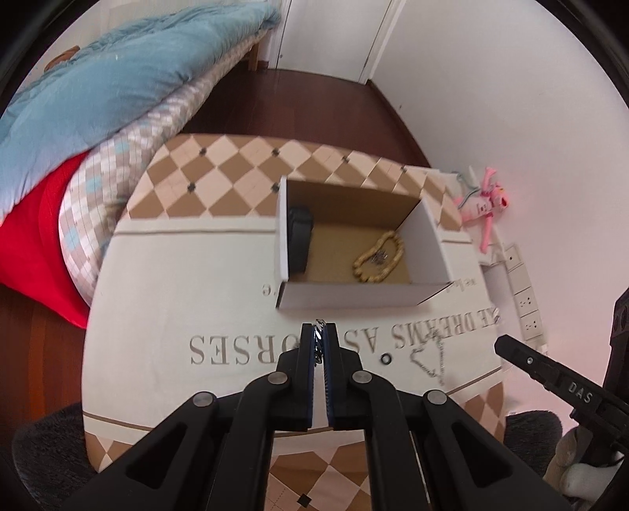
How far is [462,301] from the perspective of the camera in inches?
12.56

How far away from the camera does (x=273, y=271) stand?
0.272 meters

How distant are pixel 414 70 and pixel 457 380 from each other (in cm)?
181.4

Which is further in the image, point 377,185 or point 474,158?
point 474,158

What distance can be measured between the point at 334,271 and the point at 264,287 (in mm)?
85

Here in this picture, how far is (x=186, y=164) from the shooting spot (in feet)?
1.035

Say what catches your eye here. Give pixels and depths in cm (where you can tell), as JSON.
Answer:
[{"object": "black band", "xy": [298, 240]}, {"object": "small black ring", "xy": [386, 359]}, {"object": "bench", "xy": [177, 275], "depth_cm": 24.0}, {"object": "open cardboard box", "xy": [354, 298], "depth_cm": 23.7}, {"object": "gold bead bracelet", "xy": [377, 261]}]

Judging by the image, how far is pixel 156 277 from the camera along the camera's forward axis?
232 millimetres

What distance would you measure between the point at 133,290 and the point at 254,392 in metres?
0.242

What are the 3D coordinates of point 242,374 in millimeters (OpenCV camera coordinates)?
(-73, 105, 213)

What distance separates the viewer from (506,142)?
0.650 m

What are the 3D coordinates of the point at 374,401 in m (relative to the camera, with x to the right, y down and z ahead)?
(0.017, 0.040, 0.062)

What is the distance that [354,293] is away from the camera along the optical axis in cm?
22.3

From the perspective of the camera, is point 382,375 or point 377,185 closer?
point 382,375

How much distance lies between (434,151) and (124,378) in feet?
4.927

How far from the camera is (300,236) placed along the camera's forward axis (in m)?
0.244

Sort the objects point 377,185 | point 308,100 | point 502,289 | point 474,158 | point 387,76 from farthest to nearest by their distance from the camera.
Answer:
point 387,76
point 308,100
point 474,158
point 502,289
point 377,185

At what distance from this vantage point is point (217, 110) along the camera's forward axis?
114.1 centimetres
